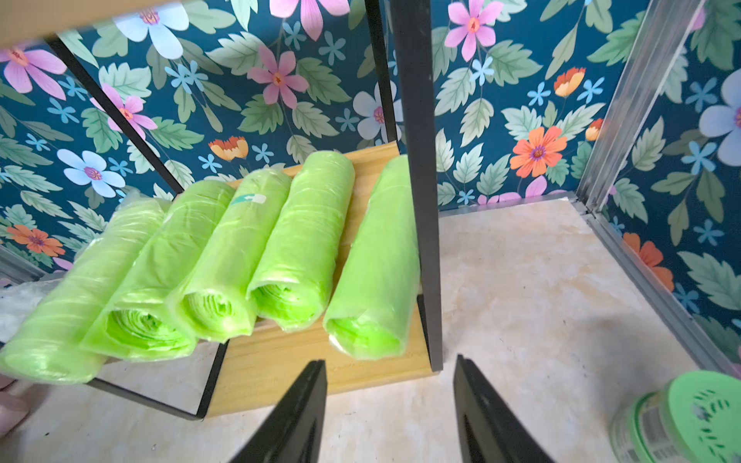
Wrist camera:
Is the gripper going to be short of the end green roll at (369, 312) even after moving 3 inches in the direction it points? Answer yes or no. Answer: no
